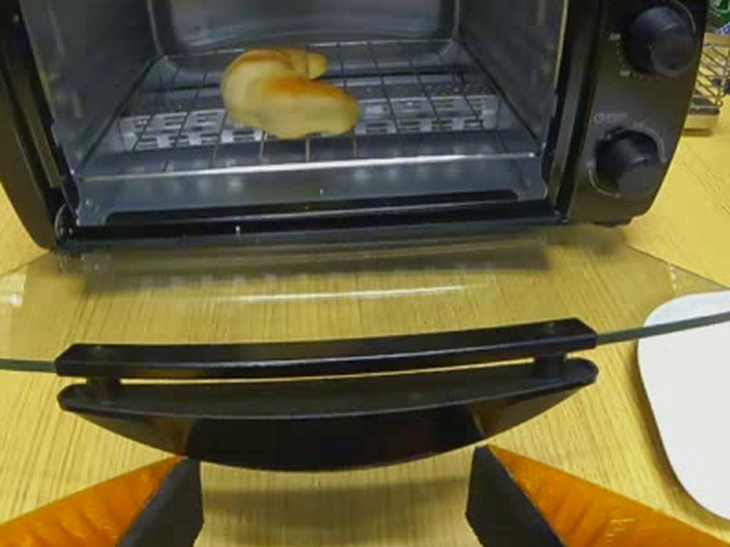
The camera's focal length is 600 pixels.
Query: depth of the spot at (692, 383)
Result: It's 0.220 m away.
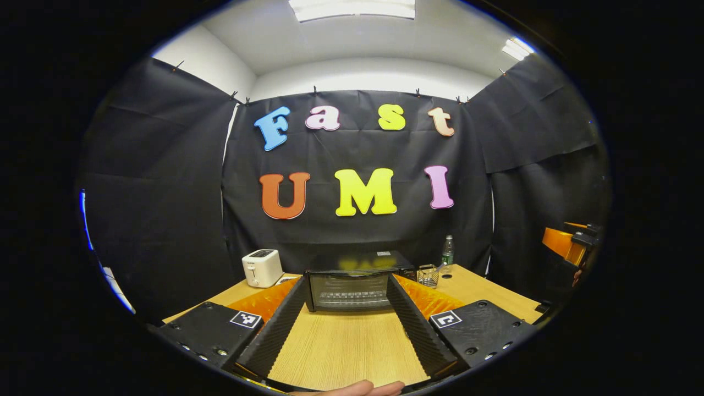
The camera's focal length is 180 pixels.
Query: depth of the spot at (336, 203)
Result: It's 0.920 m away.
